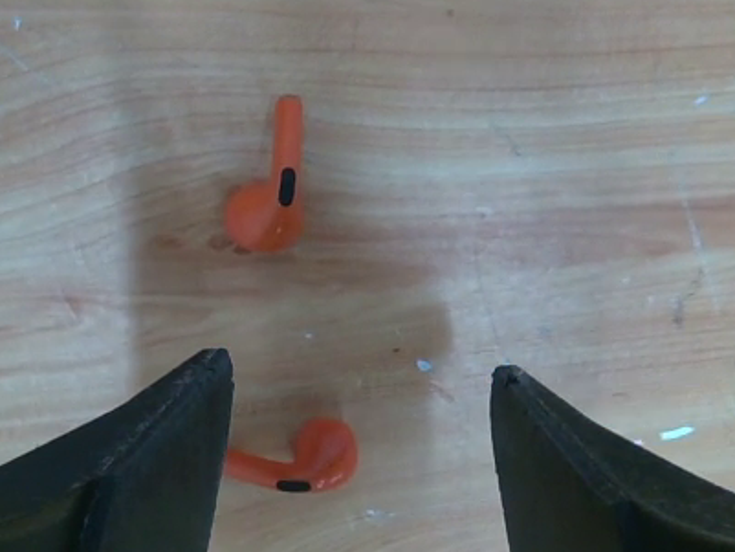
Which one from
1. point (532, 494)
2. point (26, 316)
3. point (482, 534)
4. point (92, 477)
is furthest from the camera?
point (482, 534)

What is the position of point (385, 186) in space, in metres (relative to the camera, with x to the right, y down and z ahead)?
(0.004, -0.020, 0.161)

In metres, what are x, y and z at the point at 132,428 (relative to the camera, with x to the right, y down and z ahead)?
(-0.033, 0.022, 0.101)

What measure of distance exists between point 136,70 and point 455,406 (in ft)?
0.34

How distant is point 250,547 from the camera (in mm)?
175

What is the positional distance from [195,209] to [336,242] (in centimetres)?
3.2

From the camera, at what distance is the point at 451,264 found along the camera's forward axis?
0.547ft

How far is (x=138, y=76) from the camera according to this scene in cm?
14.9

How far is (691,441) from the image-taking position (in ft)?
0.61

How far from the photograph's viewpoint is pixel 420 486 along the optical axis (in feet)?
0.58

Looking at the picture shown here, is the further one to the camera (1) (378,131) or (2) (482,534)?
(2) (482,534)

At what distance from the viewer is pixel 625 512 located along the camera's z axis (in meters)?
0.07

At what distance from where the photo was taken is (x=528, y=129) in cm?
16.3

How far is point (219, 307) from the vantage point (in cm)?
16.2

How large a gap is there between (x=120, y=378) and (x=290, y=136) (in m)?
0.07

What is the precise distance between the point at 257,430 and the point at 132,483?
3.19 inches

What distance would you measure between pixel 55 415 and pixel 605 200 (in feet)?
0.45

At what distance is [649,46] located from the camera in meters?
0.16

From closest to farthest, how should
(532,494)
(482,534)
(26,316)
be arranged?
(532,494), (26,316), (482,534)

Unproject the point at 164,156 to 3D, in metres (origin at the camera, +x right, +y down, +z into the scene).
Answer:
(-0.044, -0.026, 0.153)

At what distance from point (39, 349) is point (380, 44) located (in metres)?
0.10

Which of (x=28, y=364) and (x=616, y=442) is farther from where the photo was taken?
(x=28, y=364)

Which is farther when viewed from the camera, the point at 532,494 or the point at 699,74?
the point at 699,74
